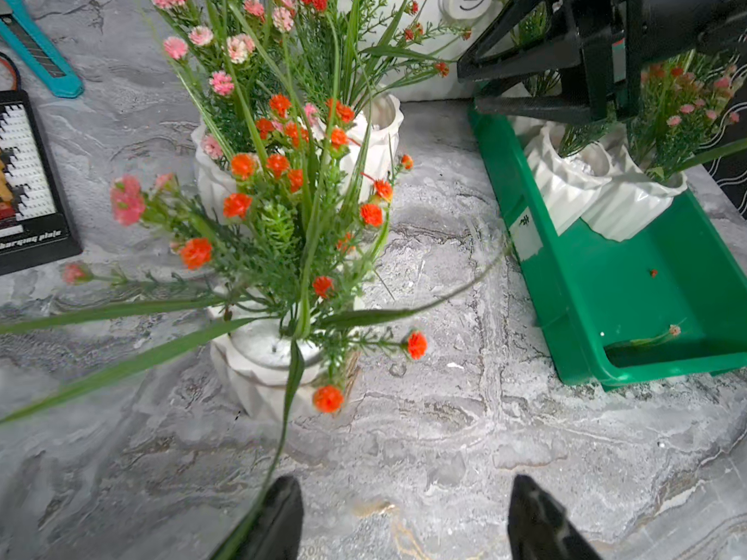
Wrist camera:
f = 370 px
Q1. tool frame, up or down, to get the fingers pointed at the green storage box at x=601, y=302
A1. Down

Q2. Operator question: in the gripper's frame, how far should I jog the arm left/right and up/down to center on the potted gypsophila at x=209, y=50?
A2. Left by 9.4 centimeters; up by 10.7 centimeters

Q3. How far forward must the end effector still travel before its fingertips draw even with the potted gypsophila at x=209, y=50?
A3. ~14.2 centimeters

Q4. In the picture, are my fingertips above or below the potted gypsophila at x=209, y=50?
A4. Below

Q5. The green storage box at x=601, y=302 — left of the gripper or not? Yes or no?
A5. No

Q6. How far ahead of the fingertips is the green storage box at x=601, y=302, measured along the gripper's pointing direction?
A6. ~28.7 centimeters

